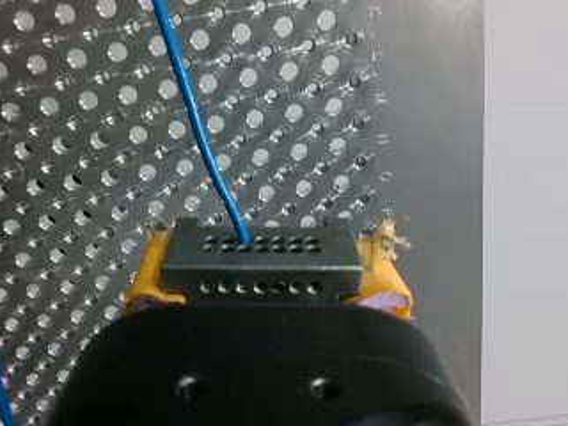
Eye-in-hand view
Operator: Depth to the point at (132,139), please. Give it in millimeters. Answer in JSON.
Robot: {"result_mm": 270}
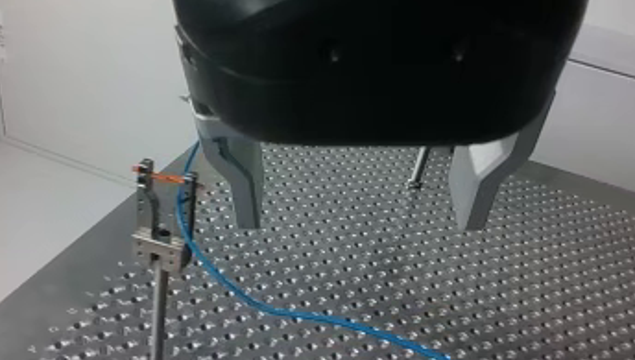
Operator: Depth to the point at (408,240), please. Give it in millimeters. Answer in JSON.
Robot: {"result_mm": 568}
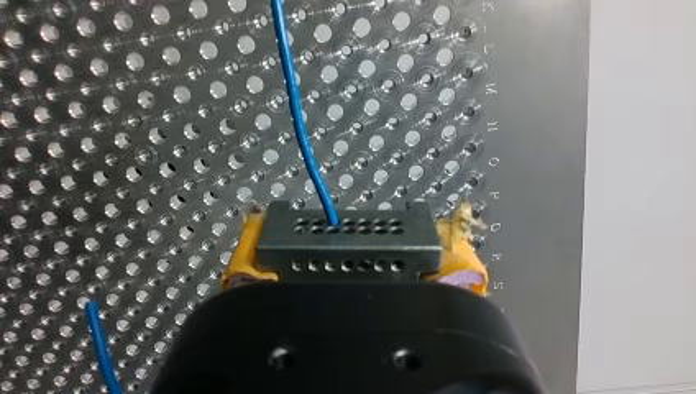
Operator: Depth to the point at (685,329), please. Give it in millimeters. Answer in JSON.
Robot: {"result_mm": 320}
